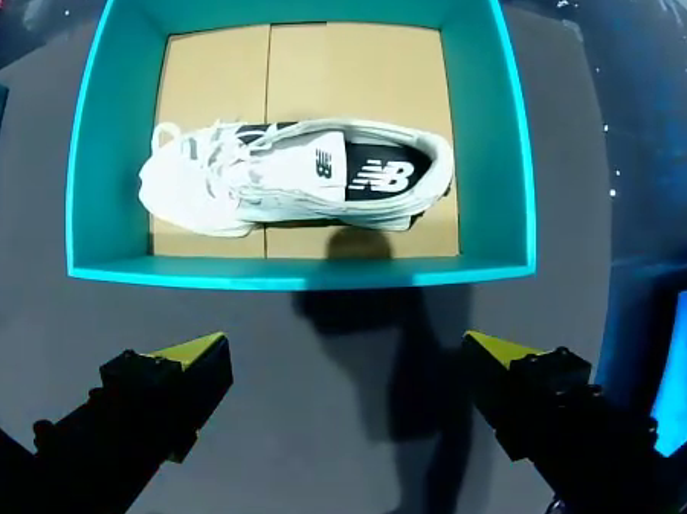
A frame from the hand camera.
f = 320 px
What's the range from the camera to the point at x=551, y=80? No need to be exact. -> The depth is 34 cm.
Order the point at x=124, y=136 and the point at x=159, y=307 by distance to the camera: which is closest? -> Closer: the point at x=124, y=136
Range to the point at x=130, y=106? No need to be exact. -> Maybe 26 cm.
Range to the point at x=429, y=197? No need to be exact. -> Close to 24 cm.
